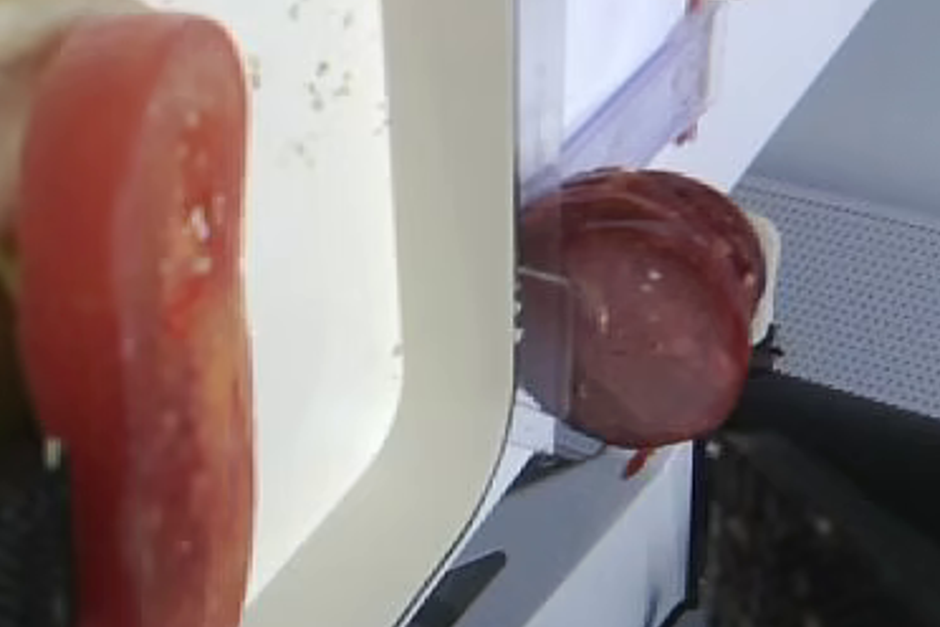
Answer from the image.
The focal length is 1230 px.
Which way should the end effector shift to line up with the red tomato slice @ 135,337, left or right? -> Left.
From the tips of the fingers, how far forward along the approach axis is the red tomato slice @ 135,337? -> Around 12 millimetres.
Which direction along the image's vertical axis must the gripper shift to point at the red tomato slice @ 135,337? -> Up.
